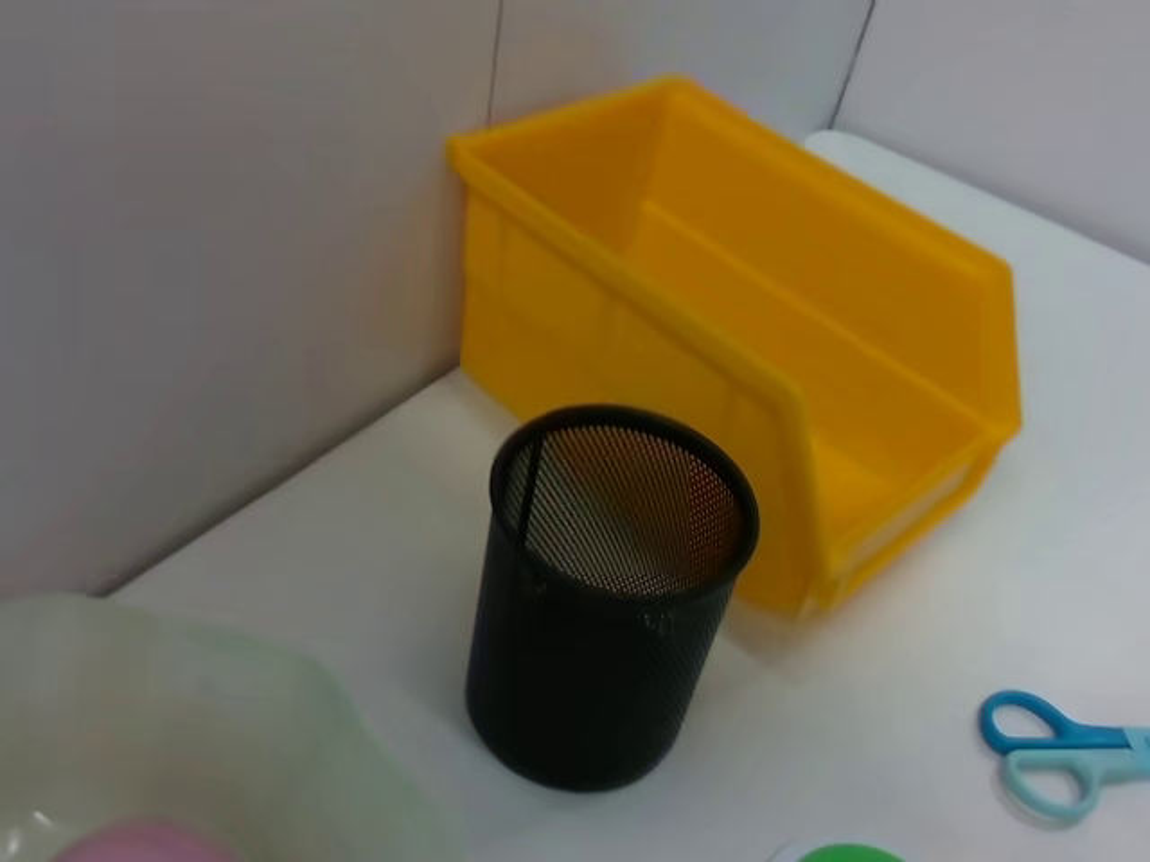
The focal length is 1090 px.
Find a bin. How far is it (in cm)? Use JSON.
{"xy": [719, 343], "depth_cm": 37.5}
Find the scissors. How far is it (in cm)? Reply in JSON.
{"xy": [1061, 751], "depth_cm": 40.8}
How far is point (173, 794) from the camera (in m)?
0.333
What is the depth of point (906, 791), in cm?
39.4
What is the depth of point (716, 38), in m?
0.584
